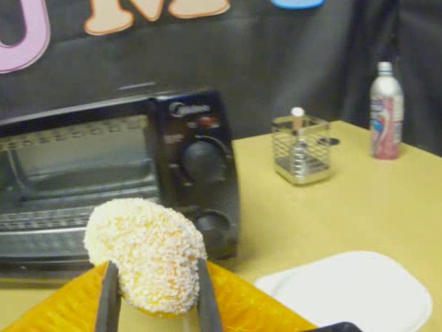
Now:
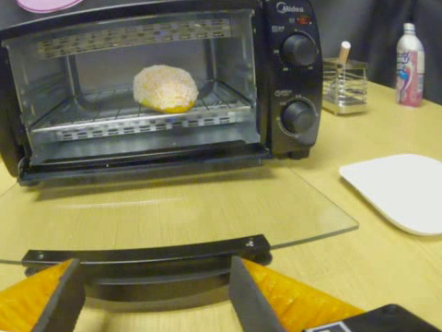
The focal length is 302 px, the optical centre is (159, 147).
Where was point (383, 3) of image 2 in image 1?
[361, 31]
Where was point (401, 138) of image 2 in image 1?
[364, 215]
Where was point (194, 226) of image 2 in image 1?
out of view
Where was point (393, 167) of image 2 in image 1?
[332, 272]
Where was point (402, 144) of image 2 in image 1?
[362, 225]
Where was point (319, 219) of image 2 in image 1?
out of view
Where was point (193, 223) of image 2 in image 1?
out of view
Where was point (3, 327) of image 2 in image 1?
on the gripper
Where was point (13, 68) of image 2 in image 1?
out of view
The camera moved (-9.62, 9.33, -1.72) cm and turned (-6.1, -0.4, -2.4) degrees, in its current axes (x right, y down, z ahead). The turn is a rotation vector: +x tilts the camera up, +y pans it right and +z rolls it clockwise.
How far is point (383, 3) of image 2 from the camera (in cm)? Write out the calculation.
Match in image 1: (361, 31)
Lens distortion: too large to triangulate
Depth by eye ≈ 61.3 cm
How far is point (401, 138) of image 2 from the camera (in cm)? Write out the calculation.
Match in image 1: (364, 215)
Lens distortion: too large to triangulate
Depth by eye ≈ 34.1 cm
